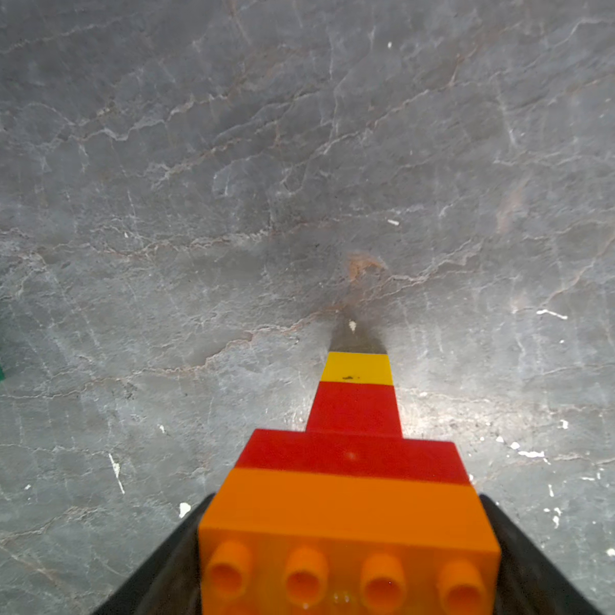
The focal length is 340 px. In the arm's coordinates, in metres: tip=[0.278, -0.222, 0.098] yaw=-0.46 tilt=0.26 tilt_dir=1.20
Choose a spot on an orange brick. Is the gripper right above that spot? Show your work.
Orange brick: at (349, 577)
Going straight down, the gripper lands at: (348, 506)
Offset right in the picture ≈ 0.001 m
Offset up in the picture ≈ 0.005 m (measured parallel to the ground, though from here the point appears below the landing spot)
Picture right, in the arm's axes = (cos(yaw), sin(yaw)) = (cos(-0.46), sin(-0.46)) = (0.896, -0.444)
Picture up, in the arm's axes = (-sin(yaw), cos(yaw)) = (0.444, 0.896)
Move = offset right × picture right + offset up × picture up = 0.001 × (0.896, -0.444) + 0.005 × (0.444, 0.896) = (0.003, 0.004) m
Target = tip + move = (0.278, -0.222) + (0.003, 0.004) = (0.281, -0.218) m
Distance to move = √(0.003² + 0.004²) = 0.005 m
Lined up (within 0.02 m)? 0.005 < 0.02, so yes
